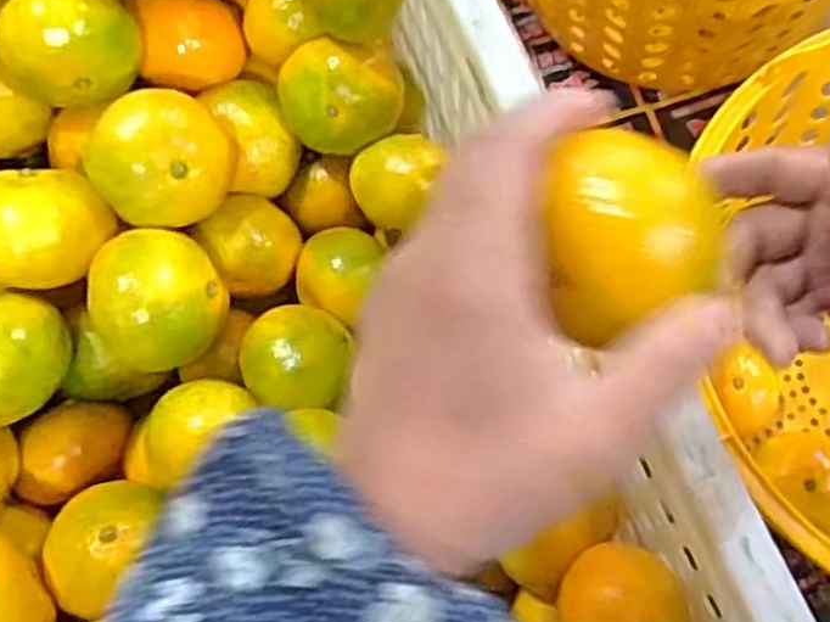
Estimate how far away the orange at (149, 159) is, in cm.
42.2
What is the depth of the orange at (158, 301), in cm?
41.1
